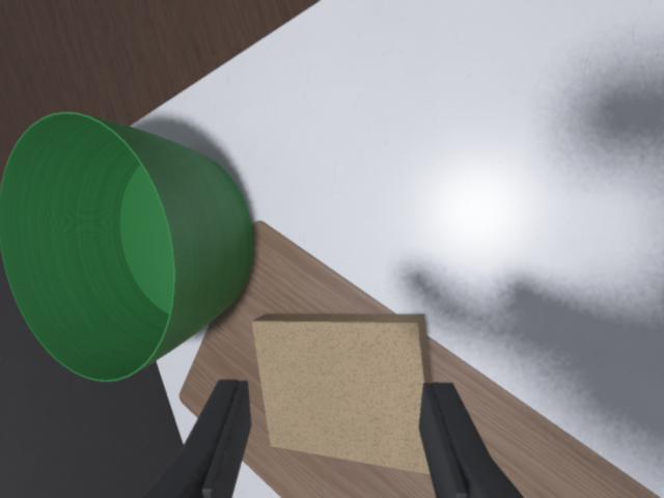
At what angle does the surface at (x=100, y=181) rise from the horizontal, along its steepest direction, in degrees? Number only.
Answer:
78
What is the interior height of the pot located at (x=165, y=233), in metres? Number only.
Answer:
0.103
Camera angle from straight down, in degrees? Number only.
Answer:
27
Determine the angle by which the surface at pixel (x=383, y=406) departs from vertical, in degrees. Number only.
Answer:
90
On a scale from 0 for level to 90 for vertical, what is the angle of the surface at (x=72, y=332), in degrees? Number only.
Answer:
84
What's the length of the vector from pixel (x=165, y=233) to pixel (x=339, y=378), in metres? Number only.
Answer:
0.227
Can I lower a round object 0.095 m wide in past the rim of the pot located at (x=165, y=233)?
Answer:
Yes.
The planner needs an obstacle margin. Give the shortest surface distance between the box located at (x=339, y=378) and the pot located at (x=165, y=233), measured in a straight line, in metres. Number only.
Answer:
0.027
